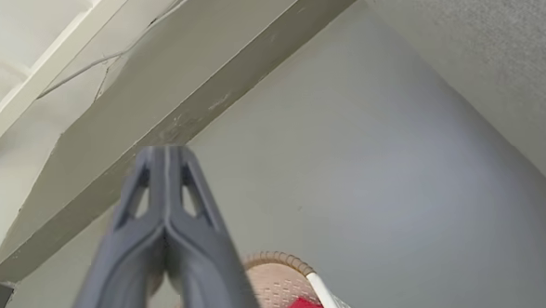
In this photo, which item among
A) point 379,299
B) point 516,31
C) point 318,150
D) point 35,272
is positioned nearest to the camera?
point 516,31

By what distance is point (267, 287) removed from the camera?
479mm

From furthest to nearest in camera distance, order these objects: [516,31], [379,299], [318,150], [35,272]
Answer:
[35,272], [318,150], [379,299], [516,31]

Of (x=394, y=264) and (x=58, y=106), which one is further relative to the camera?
(x=58, y=106)

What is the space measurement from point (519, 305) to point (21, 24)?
35.56 inches

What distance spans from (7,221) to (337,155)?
30.27 inches

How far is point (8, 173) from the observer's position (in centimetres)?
94.4

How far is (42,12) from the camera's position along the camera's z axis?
84.4 centimetres

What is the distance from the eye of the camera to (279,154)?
691 millimetres

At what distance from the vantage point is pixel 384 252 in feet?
1.773

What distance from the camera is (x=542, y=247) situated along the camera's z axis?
0.467 m

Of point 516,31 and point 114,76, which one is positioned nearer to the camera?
point 516,31

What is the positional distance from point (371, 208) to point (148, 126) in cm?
42.0

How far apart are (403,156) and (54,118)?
0.797 metres

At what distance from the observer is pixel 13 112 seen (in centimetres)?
81.7

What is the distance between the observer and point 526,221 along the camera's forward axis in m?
0.483

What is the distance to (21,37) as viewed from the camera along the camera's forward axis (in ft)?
2.822

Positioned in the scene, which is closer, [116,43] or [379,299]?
[379,299]

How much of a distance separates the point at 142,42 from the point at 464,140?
0.690 meters

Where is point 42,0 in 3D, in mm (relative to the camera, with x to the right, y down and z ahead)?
(-457, -310, 828)

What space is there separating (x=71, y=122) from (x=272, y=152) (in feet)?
1.967

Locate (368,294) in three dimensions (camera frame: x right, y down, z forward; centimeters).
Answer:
(9.5, 14.6, 52.9)

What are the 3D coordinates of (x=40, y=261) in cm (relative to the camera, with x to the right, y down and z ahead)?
(-50.6, 24.4, 93.8)
